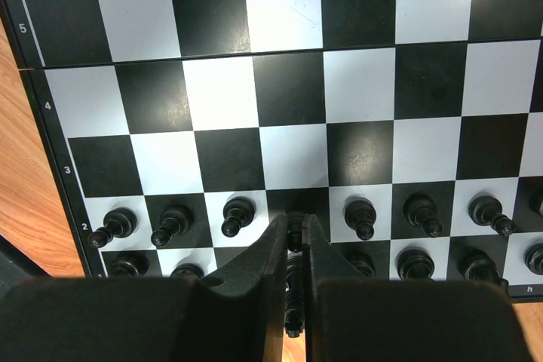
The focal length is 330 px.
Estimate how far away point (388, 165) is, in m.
0.158
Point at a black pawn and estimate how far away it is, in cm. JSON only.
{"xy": [121, 220], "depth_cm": 16.3}
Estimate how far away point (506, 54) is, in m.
0.141
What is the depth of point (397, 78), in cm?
14.5
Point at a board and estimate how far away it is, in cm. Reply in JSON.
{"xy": [302, 105], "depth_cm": 14.9}
